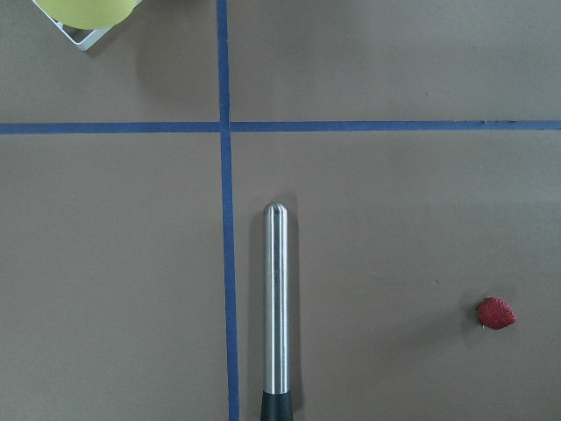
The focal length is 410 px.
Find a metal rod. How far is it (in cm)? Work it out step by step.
Pixel: (277, 355)
Edges: (276, 203), (276, 394)
Size in pixels = 394 - 203 = 191 px
Physical size ≈ 17.3 cm
Distance from the camera = focal length * physical size / size in pixels = 410 * 17.3 / 191 = 37.1 cm
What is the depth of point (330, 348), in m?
0.395
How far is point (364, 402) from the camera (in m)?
0.397
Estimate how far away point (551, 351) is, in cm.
42.1
